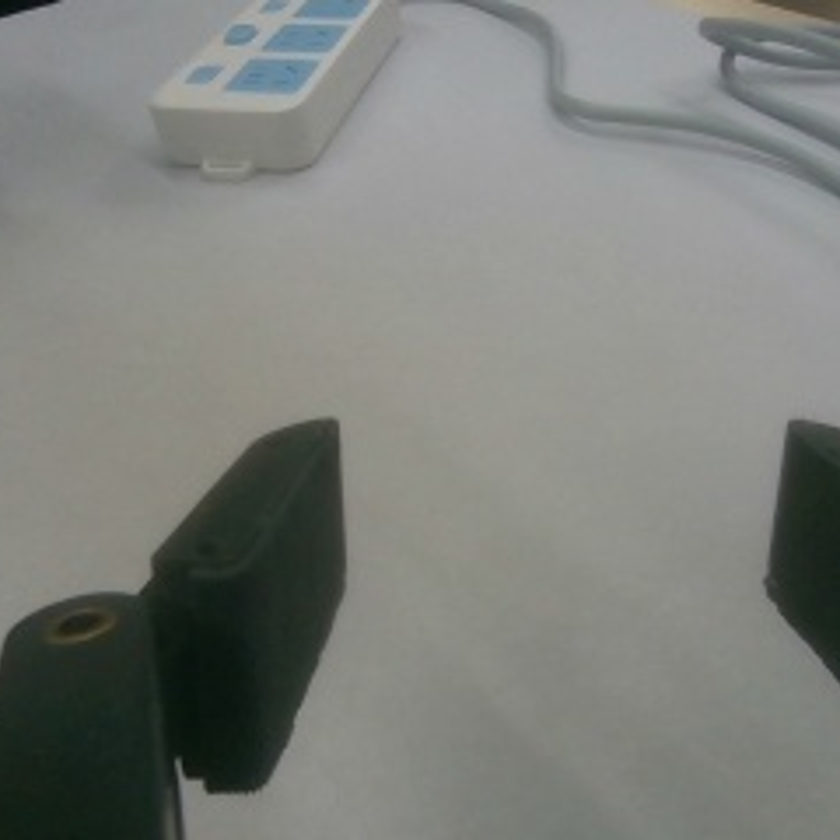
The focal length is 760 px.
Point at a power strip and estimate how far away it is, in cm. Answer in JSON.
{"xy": [250, 110], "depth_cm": 31.4}
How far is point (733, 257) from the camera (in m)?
0.285
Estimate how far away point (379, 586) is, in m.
0.198
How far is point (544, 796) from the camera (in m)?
0.164
